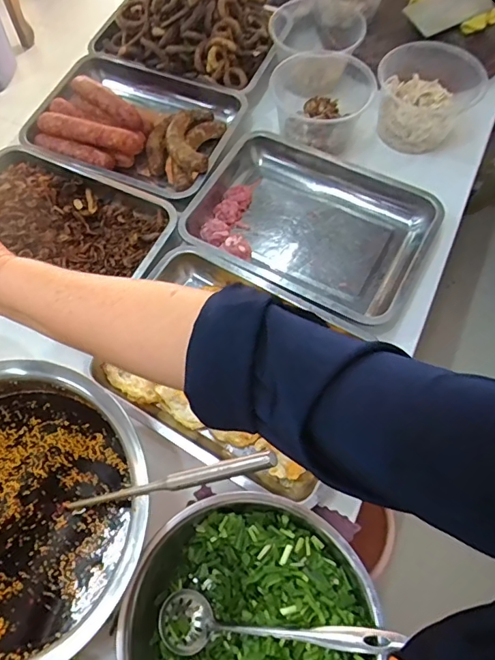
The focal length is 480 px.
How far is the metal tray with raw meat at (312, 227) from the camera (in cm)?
76.2
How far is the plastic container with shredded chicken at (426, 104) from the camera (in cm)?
79.7
